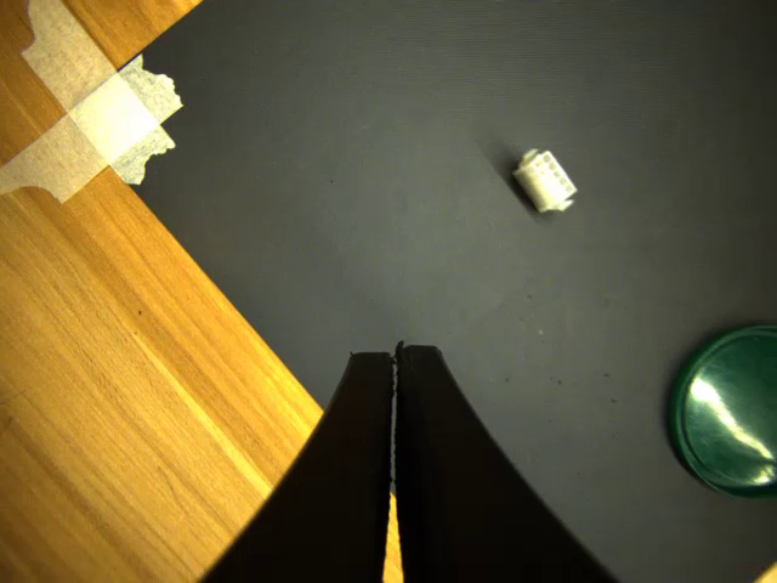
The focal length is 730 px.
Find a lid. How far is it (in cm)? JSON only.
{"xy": [729, 409], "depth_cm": 34.9}
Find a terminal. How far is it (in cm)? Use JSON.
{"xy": [544, 181], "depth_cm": 30.8}
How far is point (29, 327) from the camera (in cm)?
30.8
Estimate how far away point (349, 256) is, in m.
0.320
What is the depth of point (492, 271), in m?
0.328
